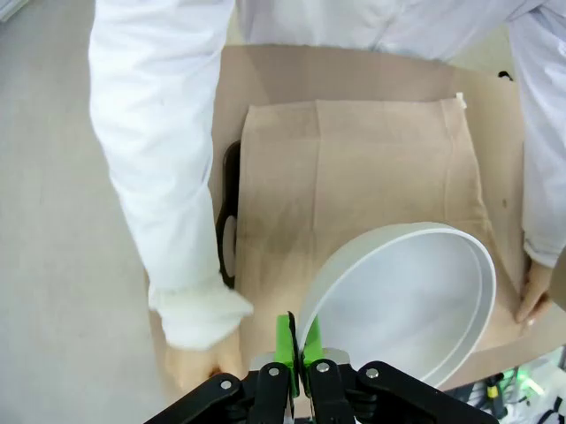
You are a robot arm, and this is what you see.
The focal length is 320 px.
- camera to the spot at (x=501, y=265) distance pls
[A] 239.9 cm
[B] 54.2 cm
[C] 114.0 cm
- B
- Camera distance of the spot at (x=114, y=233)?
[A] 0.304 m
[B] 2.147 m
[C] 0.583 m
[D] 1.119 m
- D
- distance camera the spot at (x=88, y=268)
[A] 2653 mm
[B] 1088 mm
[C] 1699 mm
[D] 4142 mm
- B
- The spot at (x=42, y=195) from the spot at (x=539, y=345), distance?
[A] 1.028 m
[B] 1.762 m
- B
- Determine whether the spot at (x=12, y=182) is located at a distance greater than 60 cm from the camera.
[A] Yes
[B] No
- A
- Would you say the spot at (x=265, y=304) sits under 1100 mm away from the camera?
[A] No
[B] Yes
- B
